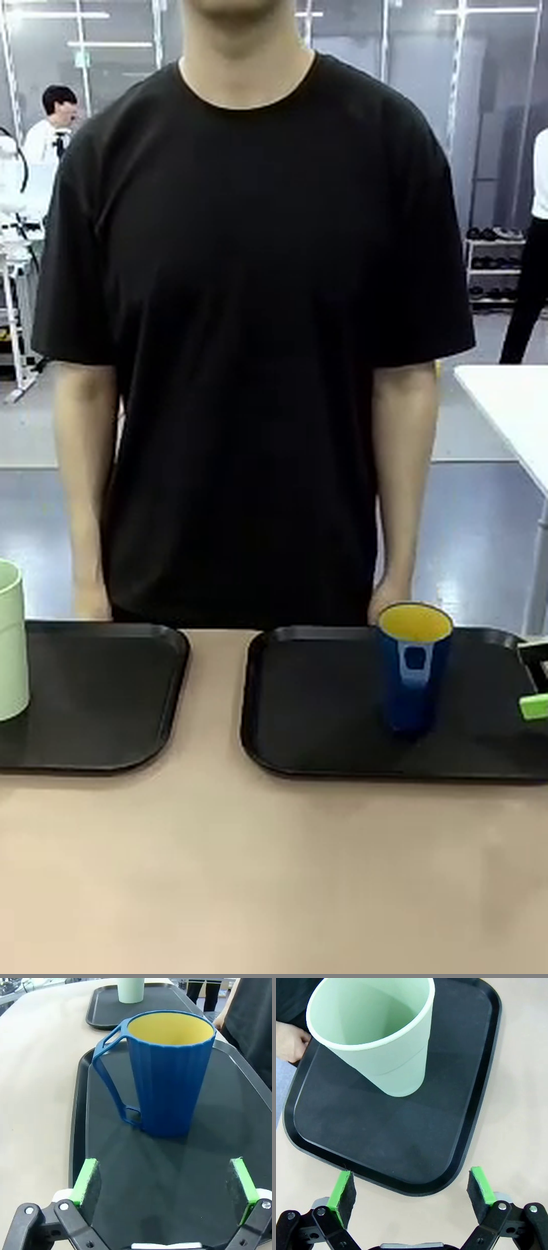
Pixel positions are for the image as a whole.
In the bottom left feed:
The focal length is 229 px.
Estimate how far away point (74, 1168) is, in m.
0.21
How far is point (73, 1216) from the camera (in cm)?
8.0
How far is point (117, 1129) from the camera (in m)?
0.26
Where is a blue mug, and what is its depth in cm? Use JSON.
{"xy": [168, 1072], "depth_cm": 18.3}
